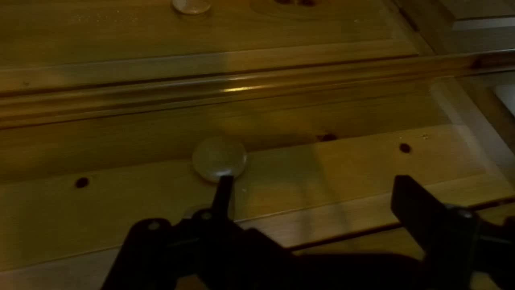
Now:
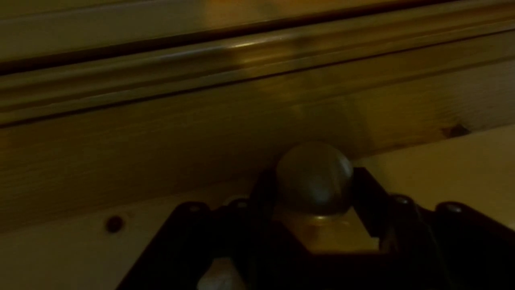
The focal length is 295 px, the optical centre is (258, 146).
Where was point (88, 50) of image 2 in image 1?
[89, 83]
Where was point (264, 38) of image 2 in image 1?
[202, 80]
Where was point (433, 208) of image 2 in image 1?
[306, 183]
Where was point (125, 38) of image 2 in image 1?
[113, 77]
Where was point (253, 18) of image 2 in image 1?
[197, 70]
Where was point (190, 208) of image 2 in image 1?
on the gripper
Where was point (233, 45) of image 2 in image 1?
[181, 83]
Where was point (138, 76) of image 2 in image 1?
[117, 99]
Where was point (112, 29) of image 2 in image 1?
[106, 72]
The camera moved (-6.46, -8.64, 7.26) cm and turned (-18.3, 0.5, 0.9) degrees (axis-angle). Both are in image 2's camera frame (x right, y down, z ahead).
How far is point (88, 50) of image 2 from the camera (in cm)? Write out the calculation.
Same point in image 1: (89, 83)
Lens distortion: small
Without the rotation = (89, 83) rotated by (18.3, -0.5, -0.9) degrees = (61, -24)
Disparity in y = -24 - 50 = -74 px
Pixels from centre = -24 - 146 = -170 px
Depth = (focal length * move down - pixels from centre * move ahead) / disparity = (295 * (-8.64) - (-170) * 7.26) / (-74) = (-2548.8 - (-1234.2)) / (-74) = -1314.6 / (-74) = 17.8 cm
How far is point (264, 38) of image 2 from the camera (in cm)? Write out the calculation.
Same point in image 1: (202, 80)
Lens distortion: small
Without the rotation = (202, 80) rotated by (18.3, -0.5, -0.9) degrees = (189, -30)
Disparity in x = 189 - 264 = -75 px
Pixels from centre = 189 - 258 = -69 px
Depth = (focal length * move right - pixels from centre * move ahead) / disparity = (295 * (-6.46) - (-69) * 7.26) / (-75) = (-1905.7 - (-500.94)) / (-75) = -1404.76 / (-75) = 18.7 cm
